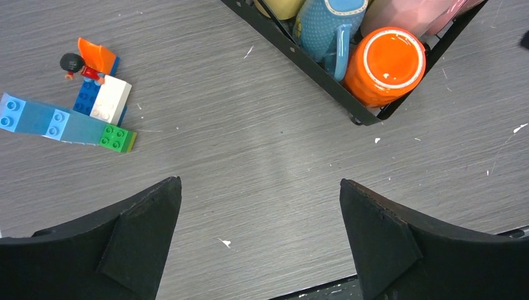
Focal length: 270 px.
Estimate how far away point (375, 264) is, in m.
0.102
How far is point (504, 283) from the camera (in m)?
0.052
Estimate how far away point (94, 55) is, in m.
0.365
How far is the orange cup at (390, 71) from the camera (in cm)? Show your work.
Physical span: about 8.0 cm
Opposite edges: (360, 43), (410, 90)
Apparent span = sqrt((410 - 360)^2 + (90 - 43)^2) = 69 px
Distance = focal length * physical span / apparent span = 270 * 8.0 / 69 = 31.3 cm
